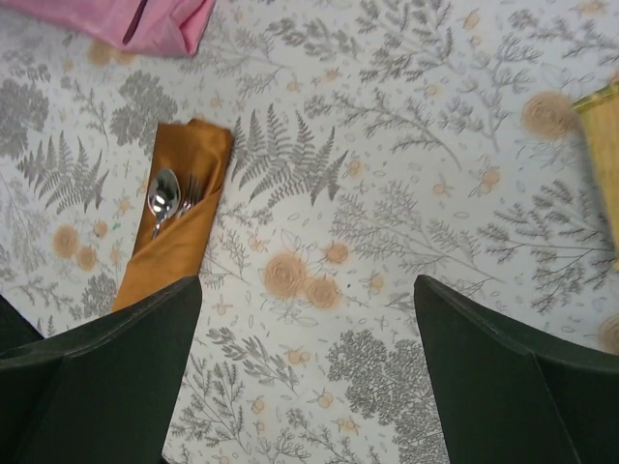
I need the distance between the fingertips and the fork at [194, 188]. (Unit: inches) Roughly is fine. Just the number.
11

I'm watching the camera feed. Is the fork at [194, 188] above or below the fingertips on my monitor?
above

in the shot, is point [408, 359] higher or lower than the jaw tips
lower

